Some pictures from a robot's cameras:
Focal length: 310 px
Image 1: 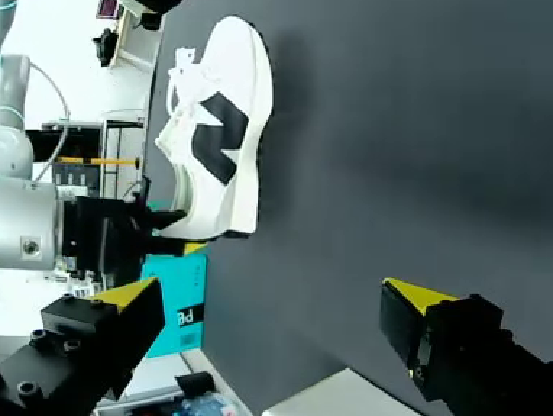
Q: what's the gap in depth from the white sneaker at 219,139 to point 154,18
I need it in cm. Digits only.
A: 167.2
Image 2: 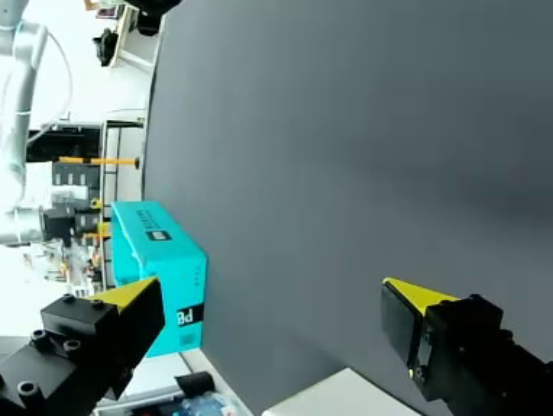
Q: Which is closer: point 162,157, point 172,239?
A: point 172,239
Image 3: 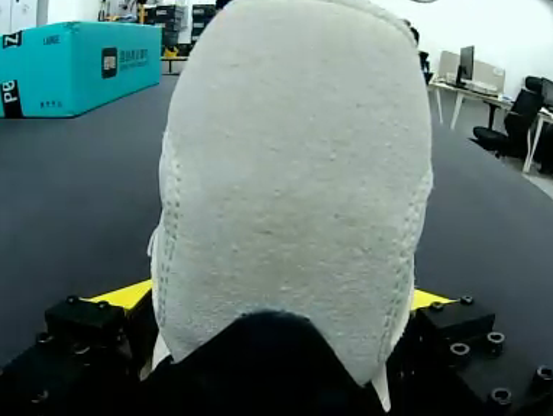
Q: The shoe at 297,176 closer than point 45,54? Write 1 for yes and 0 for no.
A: 1
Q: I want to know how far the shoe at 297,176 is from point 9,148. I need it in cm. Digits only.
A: 40.5
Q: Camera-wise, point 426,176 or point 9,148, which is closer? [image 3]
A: point 426,176
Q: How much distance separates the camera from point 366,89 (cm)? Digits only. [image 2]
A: 33.2
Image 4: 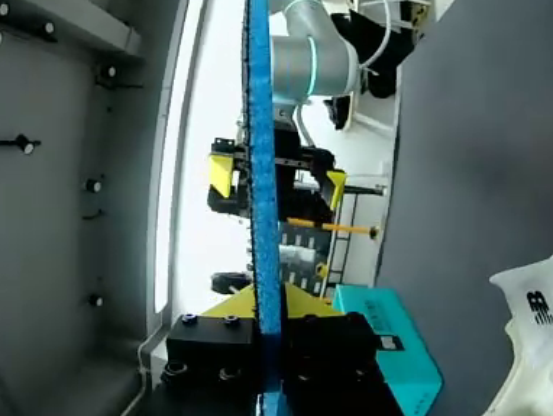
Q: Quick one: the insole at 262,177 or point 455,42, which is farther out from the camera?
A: point 455,42
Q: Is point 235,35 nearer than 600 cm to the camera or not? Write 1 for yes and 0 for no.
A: 1
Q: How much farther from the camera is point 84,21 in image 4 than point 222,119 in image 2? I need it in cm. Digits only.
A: 119.7
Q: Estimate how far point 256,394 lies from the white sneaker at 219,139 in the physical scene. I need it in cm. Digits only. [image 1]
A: 51.9
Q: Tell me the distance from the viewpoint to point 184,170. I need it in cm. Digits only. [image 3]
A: 6.3
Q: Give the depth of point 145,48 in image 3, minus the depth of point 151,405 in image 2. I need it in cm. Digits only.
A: -186.0
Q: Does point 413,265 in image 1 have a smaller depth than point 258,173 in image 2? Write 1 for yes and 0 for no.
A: 1
